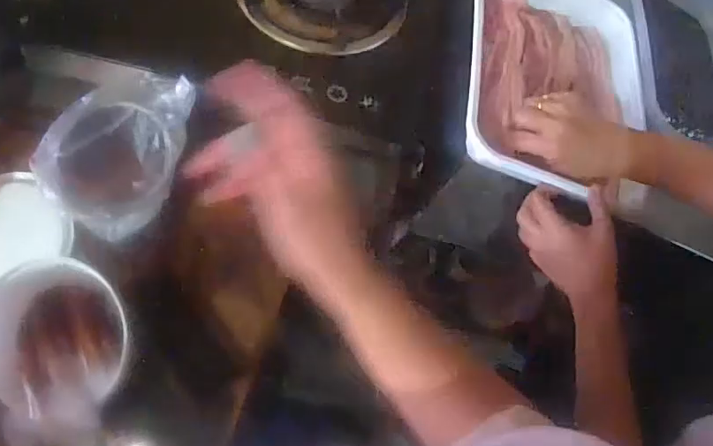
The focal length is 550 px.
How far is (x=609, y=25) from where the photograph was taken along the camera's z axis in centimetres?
65.1

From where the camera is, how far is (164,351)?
59.2 centimetres

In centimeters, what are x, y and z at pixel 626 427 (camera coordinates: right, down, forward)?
(26.1, 18.5, 43.9)

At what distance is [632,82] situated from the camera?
599 mm

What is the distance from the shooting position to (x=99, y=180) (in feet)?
1.676

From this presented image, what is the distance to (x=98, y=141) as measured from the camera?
507 millimetres

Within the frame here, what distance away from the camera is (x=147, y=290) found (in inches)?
23.94

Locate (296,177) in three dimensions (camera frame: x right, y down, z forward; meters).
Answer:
(-0.035, -0.027, 0.315)

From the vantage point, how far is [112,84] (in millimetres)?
529

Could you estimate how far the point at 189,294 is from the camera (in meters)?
0.613

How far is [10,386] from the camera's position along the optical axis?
1.521 ft

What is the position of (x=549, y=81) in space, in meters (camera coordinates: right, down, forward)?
(0.233, -0.162, 0.599)
